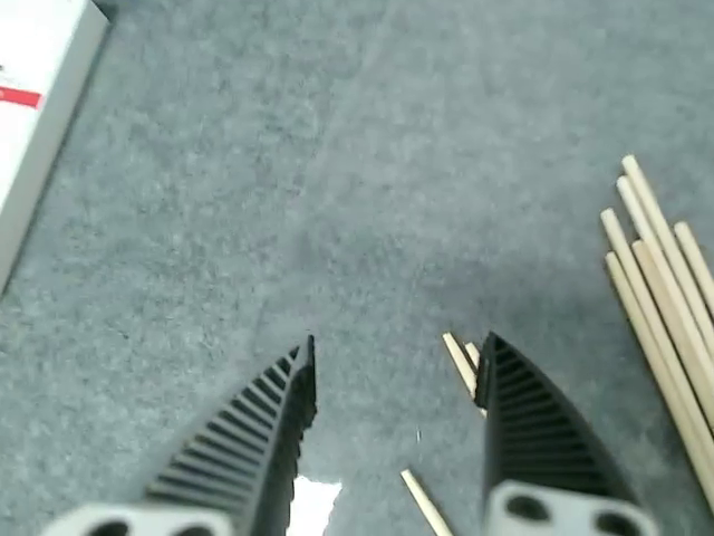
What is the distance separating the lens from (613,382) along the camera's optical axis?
231 millimetres

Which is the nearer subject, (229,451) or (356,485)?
(229,451)

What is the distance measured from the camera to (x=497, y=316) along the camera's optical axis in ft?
0.797

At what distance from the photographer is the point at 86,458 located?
254 mm

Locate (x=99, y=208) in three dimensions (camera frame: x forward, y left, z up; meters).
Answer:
(0.282, 0.142, 0.034)

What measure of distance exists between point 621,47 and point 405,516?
0.846ft

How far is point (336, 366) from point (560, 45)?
0.205 meters

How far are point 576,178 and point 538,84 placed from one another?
0.055 meters

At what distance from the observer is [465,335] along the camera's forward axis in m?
0.243

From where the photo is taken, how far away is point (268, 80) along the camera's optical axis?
28.6cm

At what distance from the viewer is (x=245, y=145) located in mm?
279

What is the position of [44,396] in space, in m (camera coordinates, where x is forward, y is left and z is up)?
(0.263, 0.162, -0.067)

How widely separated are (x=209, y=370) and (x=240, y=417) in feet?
0.548

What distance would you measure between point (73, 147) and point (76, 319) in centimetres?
10.1

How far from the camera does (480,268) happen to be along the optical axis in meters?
0.249

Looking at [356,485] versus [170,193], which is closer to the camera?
[356,485]

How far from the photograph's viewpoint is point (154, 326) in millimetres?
264

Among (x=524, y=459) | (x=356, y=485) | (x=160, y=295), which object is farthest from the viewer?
(x=160, y=295)

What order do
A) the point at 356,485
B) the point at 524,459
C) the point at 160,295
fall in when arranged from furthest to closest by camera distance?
the point at 160,295 → the point at 356,485 → the point at 524,459

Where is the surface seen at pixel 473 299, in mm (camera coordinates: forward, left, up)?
(246, -58, -15)

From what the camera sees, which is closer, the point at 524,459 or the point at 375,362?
the point at 524,459

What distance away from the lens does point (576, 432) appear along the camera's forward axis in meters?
0.091

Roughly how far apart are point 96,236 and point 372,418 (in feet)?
0.588
